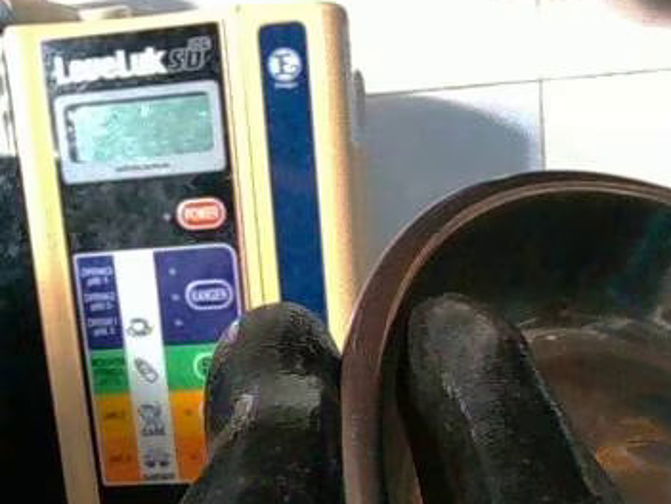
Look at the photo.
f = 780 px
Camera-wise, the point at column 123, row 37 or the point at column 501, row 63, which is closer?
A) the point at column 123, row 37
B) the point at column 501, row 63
A)
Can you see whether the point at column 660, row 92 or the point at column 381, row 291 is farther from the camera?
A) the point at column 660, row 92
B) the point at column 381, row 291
A)
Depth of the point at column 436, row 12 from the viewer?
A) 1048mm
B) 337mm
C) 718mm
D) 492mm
D)
